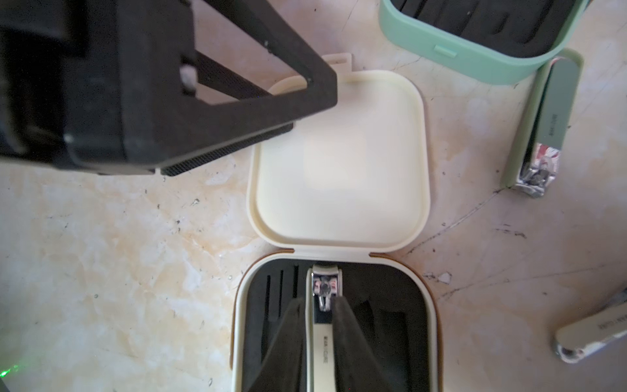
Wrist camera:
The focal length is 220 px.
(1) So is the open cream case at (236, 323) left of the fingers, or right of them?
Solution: I'd say left.
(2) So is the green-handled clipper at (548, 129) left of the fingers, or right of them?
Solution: I'd say right.
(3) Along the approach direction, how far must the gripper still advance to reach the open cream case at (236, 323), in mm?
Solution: Around 19 mm to go.
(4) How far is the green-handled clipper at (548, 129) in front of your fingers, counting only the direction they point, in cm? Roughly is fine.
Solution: Around 6 cm forward.
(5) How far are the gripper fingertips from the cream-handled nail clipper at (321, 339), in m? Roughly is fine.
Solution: Roughly 0.03 m.
